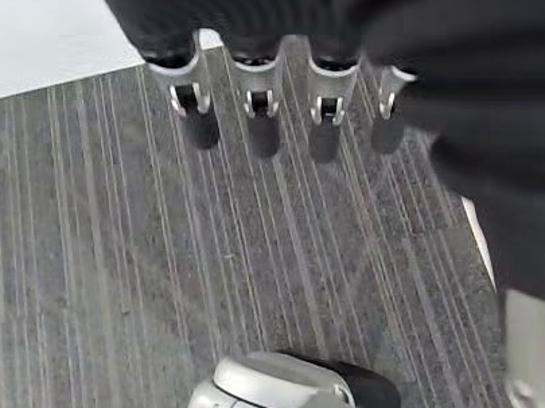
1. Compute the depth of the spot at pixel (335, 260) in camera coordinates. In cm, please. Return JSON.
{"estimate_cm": 64.1}
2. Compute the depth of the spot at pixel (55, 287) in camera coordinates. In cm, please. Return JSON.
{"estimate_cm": 71.0}
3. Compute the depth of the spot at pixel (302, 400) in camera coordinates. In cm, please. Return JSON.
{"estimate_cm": 30.0}
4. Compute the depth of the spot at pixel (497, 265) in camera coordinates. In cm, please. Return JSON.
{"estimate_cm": 6.9}
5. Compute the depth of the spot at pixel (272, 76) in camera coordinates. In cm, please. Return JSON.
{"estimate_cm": 16.1}
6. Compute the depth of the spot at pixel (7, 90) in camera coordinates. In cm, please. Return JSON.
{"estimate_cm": 86.9}
